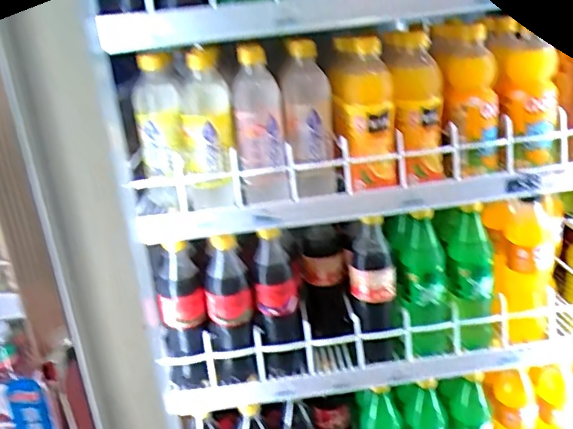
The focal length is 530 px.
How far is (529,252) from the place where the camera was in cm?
74.7

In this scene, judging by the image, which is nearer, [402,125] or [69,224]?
[69,224]

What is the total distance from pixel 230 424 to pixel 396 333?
0.331 meters

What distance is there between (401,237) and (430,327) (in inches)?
5.49

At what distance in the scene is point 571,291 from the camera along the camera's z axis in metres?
0.969

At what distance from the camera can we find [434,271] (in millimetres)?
754

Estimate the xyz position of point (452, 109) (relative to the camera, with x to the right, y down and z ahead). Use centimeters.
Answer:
(22.4, -14.1, 71.4)

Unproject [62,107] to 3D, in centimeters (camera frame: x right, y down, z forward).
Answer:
(-22.7, -10.9, 53.7)

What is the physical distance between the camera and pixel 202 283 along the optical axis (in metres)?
0.750

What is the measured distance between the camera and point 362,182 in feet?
2.309

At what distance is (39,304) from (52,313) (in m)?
0.034

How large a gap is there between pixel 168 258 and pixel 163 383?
19.6 cm

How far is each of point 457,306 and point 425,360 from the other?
93mm

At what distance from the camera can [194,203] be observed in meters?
0.730

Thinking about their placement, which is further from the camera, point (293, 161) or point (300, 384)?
point (300, 384)

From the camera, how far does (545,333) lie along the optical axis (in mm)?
797

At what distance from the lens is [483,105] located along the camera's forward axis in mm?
689

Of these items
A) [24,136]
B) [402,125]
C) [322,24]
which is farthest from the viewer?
[402,125]

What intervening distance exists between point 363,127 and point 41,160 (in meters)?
0.380

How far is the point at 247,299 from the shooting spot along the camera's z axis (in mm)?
740

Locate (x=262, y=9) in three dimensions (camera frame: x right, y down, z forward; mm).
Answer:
(-30, -257, 665)

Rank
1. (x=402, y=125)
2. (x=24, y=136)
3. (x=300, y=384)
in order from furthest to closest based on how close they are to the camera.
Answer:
(x=300, y=384) → (x=402, y=125) → (x=24, y=136)
